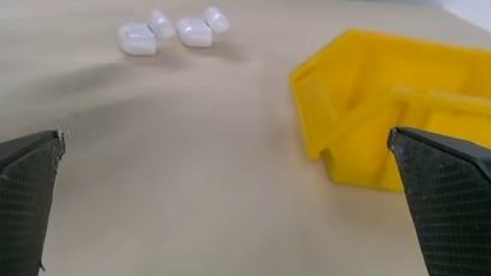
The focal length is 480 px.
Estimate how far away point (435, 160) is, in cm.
8.5
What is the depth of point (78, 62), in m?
0.455
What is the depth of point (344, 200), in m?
0.318
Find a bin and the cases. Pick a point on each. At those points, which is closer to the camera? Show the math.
Bin: at (442, 105), depth ≈ 29.6 cm
Cases: at (159, 21), depth ≈ 53.3 cm
Compare the depths: 29.6 < 53.3
Closer: bin
